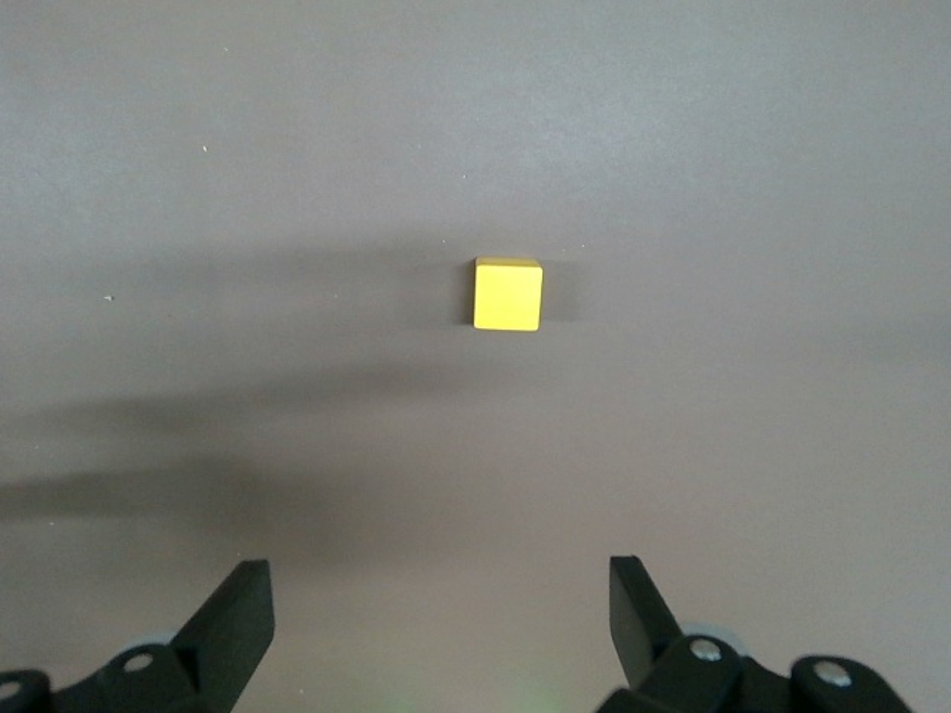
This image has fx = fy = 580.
- the block at column 508, row 296 measured width (cm): 5.2
